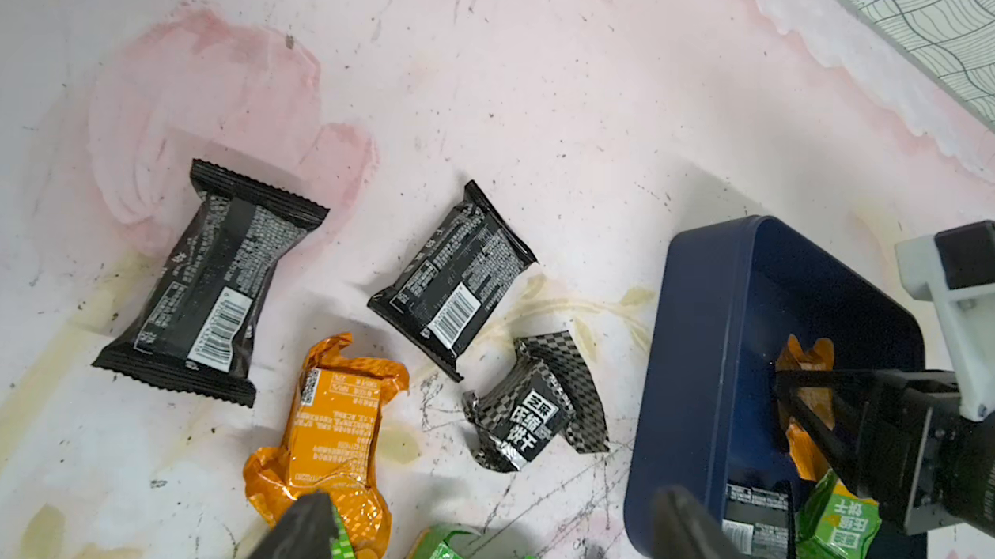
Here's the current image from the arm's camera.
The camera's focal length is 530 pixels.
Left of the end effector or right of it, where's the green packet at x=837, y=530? right
